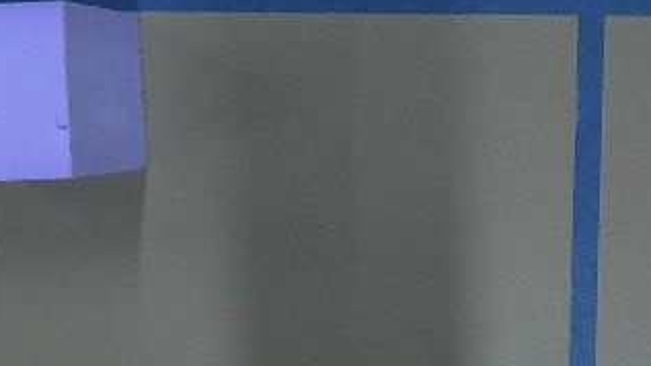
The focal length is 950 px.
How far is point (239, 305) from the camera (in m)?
0.38
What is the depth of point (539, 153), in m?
0.36
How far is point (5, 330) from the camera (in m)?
0.39
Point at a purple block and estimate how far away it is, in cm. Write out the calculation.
Position in the image: (19, 91)
Edge pixels: (18, 5), (25, 177)
Span in the image = √((25 - 18)² + (177 - 5)²) = 172 px
Real span ≈ 5.8 cm
Depth = focal length · real span / span in the image = 950 · 5.8 / 172 = 32.0 cm
